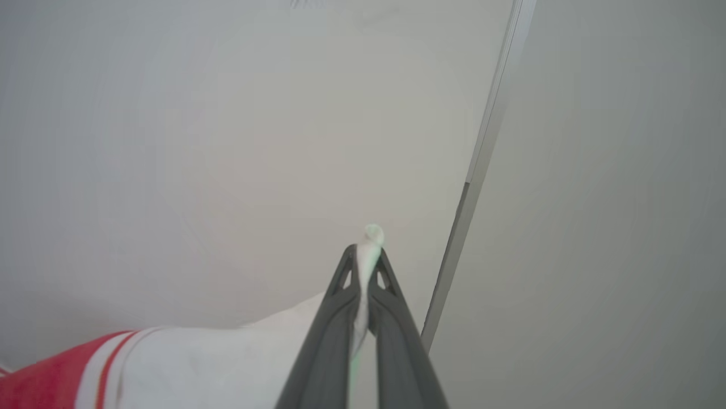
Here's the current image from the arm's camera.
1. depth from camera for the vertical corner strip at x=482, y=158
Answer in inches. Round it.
About 14 inches
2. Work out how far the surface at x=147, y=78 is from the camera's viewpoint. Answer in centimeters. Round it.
About 34 centimeters
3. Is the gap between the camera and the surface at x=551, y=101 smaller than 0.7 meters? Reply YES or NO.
YES
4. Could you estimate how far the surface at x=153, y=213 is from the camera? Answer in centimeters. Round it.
About 38 centimeters
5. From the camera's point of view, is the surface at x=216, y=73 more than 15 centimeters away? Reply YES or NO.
YES
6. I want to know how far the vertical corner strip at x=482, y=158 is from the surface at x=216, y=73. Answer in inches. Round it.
About 14 inches
